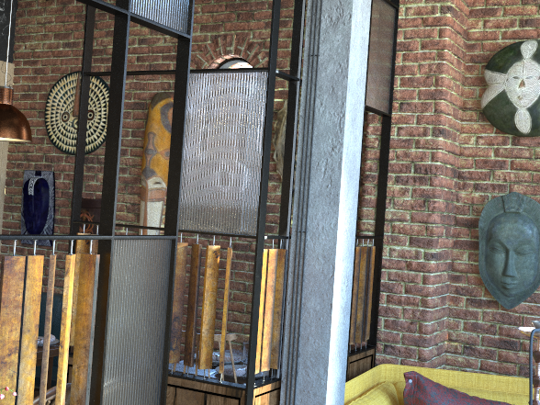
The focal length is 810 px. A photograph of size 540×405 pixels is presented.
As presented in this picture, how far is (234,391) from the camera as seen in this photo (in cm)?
319

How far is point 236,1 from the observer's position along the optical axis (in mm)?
5344

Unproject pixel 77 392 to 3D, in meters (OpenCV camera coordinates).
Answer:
(-0.55, 0.55, 2.33)

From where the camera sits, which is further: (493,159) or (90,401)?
(493,159)

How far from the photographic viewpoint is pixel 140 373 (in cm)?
256

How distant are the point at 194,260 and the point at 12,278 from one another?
1.30 metres

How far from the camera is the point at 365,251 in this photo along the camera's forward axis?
13.8 feet

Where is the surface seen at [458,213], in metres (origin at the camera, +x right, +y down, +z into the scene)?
(1.07, 0.06, 4.59)

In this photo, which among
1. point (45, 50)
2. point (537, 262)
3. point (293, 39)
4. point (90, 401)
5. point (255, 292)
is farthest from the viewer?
point (45, 50)

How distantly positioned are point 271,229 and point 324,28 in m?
2.01

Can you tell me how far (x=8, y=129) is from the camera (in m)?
4.80

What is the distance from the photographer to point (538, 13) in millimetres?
4434

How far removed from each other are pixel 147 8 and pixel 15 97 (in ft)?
13.4

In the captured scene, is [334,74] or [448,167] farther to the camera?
[448,167]

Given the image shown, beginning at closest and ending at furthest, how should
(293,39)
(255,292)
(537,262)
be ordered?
(255,292) → (293,39) → (537,262)

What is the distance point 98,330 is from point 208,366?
0.98m

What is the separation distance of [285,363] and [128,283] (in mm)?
1110

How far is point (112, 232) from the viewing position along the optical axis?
7.79 feet

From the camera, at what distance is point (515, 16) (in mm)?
4487

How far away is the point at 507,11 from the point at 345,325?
216 centimetres

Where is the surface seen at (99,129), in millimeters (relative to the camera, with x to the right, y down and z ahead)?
(-1223, -520, 5790)

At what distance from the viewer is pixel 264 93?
320 cm

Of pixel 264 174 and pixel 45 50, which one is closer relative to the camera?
pixel 264 174
